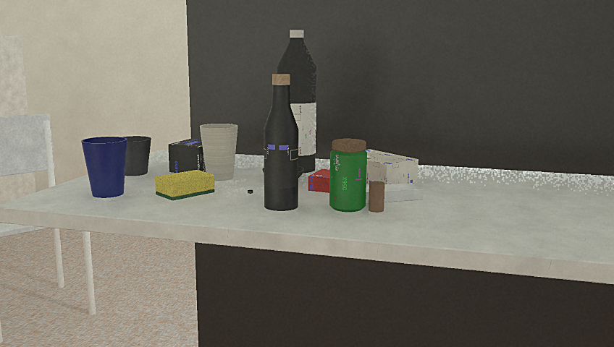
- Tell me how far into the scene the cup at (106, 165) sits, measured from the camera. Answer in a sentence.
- The cup at (106, 165) appears at a camera distance of 1.05 m.
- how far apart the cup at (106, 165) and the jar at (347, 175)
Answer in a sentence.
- The cup at (106, 165) and the jar at (347, 175) are 0.44 m apart.
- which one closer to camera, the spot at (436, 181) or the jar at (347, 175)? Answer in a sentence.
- Looking at the spot at (436, 181) and the jar at (347, 175), the camera sits closer to the jar at (347, 175).
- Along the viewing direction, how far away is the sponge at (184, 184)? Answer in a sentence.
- Along the camera's viewing axis, the sponge at (184, 184) is 1.07 m out.
